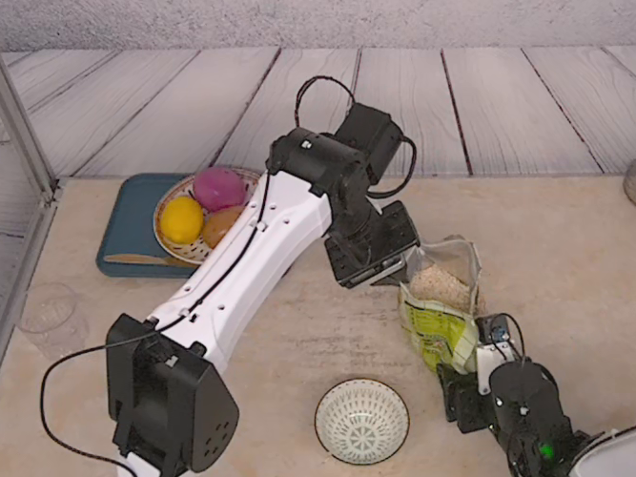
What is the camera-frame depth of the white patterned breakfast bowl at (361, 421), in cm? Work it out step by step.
Actual size ~ 11.8 cm
Opposite edges: (328, 454), (394, 388)
Apparent size = sqrt((394 - 328)**2 + (454 - 388)**2) = 93 px
Focal length ~ 720 px
Distance from the camera = focal length * actual size / apparent size = 720 * 11.8 / 93 = 91.4 cm
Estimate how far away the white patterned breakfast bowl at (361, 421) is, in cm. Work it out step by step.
Actual size ~ 12.0 cm
Opposite edges: (327, 387), (395, 455)
Apparent size = sqrt((395 - 327)**2 + (455 - 387)**2) = 96 px
Distance from the camera = focal length * actual size / apparent size = 720 * 12.0 / 96 = 90.0 cm
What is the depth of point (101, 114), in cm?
117.3
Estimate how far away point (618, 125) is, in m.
1.19
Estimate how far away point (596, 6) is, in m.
1.02
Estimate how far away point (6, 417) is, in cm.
96.1
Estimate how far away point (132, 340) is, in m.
0.55
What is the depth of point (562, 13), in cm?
103.6
